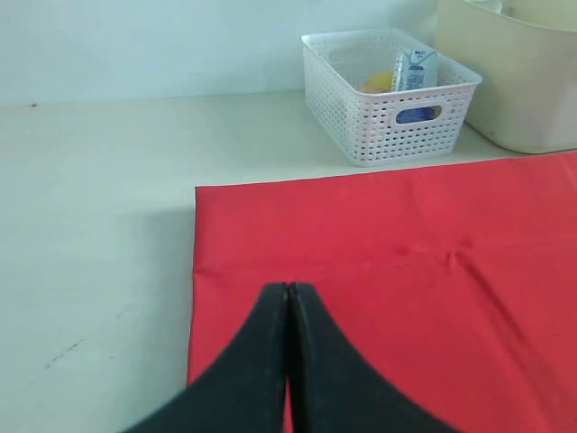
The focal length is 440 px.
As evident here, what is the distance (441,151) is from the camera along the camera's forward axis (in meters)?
0.512

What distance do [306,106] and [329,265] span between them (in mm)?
322

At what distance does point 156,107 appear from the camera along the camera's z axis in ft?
2.054

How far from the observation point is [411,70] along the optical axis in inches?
20.02

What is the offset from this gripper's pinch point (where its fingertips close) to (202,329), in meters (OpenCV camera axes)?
(-0.059, 0.059, 0.185)

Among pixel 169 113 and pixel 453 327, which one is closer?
pixel 453 327

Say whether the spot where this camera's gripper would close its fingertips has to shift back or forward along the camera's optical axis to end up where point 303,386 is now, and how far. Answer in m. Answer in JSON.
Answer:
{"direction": "back", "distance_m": 0.046}

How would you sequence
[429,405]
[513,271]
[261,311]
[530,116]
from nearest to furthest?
[261,311], [429,405], [513,271], [530,116]

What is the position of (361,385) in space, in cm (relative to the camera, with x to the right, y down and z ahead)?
(1.2, 3.0, 7.1)

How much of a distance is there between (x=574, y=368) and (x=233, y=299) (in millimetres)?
231

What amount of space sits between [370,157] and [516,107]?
0.168m

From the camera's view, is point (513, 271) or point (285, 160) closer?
point (513, 271)

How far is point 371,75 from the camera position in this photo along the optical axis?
0.651 metres

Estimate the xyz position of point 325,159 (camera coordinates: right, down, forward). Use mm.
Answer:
(45, -43, 509)

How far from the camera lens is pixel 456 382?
11.07 inches

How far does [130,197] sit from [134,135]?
0.137 meters

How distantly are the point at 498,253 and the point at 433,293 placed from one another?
79 mm

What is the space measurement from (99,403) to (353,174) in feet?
0.947

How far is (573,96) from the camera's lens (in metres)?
0.467

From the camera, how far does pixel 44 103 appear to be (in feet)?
2.077

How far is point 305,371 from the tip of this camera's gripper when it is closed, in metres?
0.043

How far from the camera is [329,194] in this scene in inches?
16.59

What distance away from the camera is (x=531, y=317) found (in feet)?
1.055

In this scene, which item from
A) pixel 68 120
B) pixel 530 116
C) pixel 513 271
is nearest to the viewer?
pixel 513 271

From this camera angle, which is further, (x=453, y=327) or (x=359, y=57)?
(x=359, y=57)

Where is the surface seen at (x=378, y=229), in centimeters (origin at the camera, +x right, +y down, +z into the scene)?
(8.1, 2.9, 39.1)

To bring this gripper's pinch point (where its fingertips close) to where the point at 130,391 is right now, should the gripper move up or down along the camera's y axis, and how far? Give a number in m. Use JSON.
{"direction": "down", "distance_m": 0.090}
